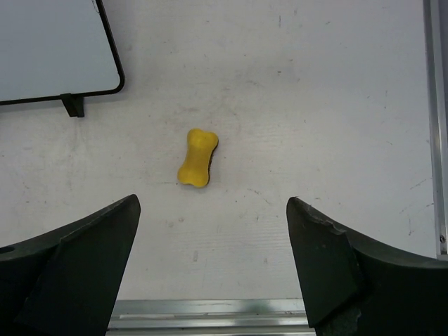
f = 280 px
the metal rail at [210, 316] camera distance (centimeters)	36.4
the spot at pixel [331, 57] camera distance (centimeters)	36.9
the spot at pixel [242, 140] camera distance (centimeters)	36.9
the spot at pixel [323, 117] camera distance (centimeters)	36.5
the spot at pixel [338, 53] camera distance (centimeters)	36.8
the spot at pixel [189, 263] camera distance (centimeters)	36.6
